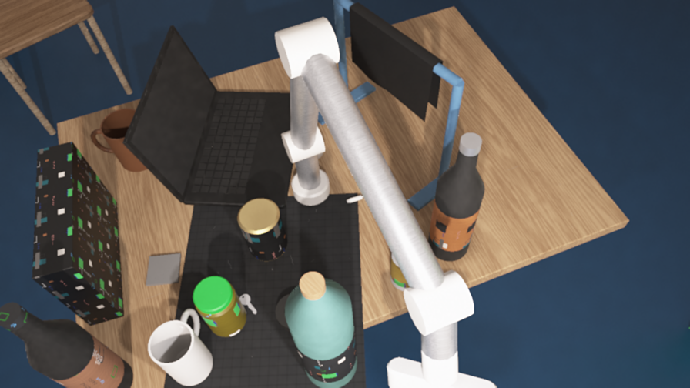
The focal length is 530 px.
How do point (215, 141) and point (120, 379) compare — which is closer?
point (120, 379)

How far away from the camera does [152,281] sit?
98.8 centimetres

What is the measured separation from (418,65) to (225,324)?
534 millimetres

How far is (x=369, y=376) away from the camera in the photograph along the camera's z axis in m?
1.731

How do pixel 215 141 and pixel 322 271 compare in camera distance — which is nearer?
pixel 322 271

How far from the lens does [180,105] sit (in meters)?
1.099

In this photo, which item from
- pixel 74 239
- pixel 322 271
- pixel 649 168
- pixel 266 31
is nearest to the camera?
pixel 74 239

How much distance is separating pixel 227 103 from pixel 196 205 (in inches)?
10.75

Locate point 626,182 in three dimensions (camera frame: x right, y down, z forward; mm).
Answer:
(1107, -47, 2103)

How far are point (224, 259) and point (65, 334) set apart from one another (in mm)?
333

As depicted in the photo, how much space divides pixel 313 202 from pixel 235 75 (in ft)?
1.434

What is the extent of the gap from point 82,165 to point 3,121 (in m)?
1.884

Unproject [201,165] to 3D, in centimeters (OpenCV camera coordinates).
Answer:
(-30.3, -6.1, 112.7)

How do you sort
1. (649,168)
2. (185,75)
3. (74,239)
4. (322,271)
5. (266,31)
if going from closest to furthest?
(74,239)
(322,271)
(185,75)
(649,168)
(266,31)

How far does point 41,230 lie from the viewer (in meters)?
0.836

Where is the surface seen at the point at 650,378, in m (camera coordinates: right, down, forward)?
(0.962, 0.581, 1.685)

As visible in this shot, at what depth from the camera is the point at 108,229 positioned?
1001mm

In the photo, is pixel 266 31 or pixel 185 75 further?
pixel 266 31

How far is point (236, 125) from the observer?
3.887 ft

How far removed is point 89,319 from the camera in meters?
0.931

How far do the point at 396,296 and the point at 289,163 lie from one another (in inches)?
14.31

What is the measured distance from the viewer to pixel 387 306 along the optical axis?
37.18 inches

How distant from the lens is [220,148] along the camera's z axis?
1.152 m
